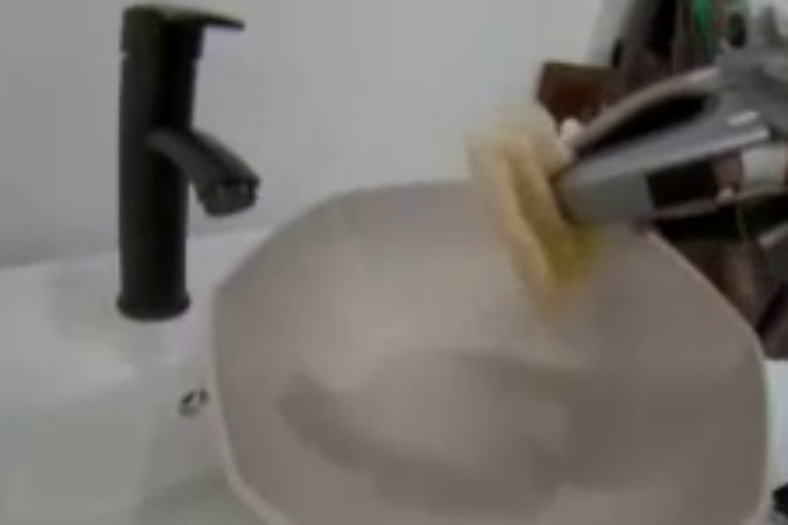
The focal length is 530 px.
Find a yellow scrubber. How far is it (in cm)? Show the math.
Pixel: (513, 155)
Endpoints: (495, 120), (579, 282)
Span in pixels = √((579 - 495)² + (282 - 120)²) = 182 px
Real span ≈ 8.4 cm
Depth = focal length · real span / span in pixels = 530 · 8.4 / 182 = 24.5 cm
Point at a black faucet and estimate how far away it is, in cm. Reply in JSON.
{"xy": [169, 141], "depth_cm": 23.9}
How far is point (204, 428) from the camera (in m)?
0.326
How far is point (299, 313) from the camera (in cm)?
32.5
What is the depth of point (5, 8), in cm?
24.1
